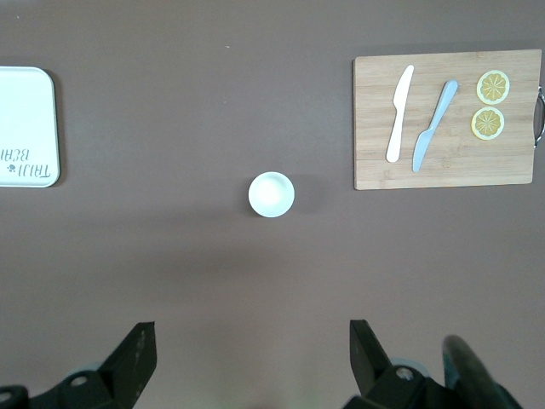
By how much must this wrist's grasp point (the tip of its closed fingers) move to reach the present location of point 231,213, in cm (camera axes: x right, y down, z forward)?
(-7.3, -4.5, 47.3)

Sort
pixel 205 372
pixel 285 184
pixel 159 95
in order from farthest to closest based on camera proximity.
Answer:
pixel 205 372, pixel 159 95, pixel 285 184

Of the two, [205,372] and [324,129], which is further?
[205,372]

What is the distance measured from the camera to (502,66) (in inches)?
22.94

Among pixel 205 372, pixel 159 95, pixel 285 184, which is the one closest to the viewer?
pixel 285 184

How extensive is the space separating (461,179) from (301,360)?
0.477 meters

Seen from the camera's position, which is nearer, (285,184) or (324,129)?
(285,184)

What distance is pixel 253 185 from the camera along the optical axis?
56.2 cm

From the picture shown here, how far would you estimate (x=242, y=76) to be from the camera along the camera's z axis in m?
0.601

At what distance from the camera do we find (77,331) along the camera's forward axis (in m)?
0.677

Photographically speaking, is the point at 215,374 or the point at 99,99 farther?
the point at 215,374

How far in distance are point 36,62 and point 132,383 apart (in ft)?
2.297

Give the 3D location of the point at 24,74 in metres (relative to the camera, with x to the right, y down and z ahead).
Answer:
(-0.461, -0.242, 0.601)

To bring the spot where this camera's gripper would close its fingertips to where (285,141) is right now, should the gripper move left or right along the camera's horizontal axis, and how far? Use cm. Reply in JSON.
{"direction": "right", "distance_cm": 3.2}

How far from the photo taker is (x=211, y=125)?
2.016ft

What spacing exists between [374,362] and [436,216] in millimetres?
586

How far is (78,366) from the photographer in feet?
2.259

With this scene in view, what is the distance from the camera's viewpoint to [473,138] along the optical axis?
1.967 feet

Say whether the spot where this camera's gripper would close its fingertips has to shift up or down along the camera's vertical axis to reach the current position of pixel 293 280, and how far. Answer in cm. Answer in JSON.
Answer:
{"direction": "down", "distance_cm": 8.9}

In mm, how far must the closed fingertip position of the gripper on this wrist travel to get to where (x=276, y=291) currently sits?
506

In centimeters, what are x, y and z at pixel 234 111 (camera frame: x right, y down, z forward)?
(-7.4, -17.5, 61.0)

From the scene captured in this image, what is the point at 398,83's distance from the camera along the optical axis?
58.7 centimetres

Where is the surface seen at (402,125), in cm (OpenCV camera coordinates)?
(23.2, -14.6, 59.7)

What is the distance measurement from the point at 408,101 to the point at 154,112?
1.530 feet

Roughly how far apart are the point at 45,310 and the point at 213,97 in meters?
0.553

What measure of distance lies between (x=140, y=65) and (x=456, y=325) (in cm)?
79.2

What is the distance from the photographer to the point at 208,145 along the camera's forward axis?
62.0 centimetres
